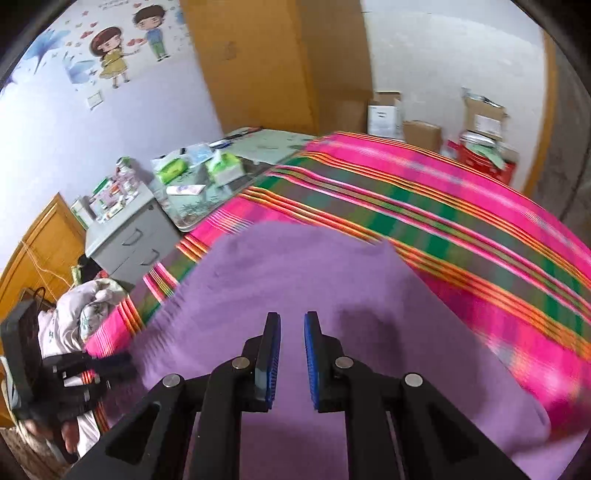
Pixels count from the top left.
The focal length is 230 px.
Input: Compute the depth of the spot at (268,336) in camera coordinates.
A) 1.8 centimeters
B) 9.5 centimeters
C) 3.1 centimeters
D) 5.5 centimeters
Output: B
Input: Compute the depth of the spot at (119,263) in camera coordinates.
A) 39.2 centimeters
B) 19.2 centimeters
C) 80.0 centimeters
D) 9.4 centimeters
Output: C
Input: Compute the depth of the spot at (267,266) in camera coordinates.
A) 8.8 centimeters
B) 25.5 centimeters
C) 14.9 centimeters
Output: B
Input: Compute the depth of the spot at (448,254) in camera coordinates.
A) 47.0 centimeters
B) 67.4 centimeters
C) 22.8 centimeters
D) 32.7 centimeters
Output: C
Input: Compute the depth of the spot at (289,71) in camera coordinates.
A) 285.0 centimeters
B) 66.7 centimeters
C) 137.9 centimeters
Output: B
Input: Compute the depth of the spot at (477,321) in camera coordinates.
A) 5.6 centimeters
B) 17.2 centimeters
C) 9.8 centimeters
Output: B
